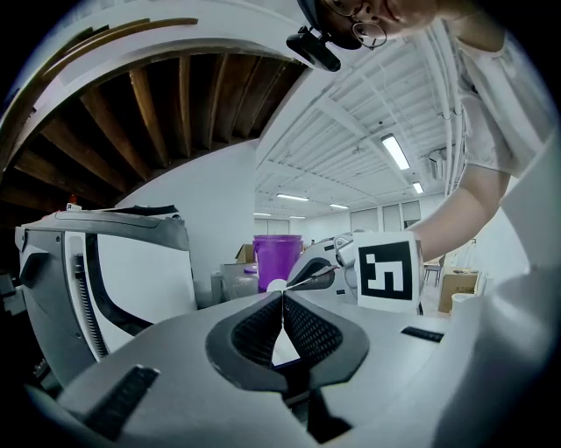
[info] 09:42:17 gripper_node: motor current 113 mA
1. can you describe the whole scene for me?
it's a fisheye view from a gripper with dark, textured fingers, inside a bright white room with exposed ceiling beams and strip lights. there's a purple bucket in the middle, a black and white square marker beside it, and the underside of a wooden staircase at the upper left. a person wearing glasses and something dark on their head leans in from the right.
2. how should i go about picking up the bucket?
grip it by the rim and keep it upright in case there's something inside.
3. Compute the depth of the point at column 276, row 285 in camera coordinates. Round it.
22 cm, roughly.
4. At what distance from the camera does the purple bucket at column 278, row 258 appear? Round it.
Estimated at 37 cm.
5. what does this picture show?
a wide-angle gripper view of a white indoor workspace with a person leaning in on the right.
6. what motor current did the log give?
113 mA
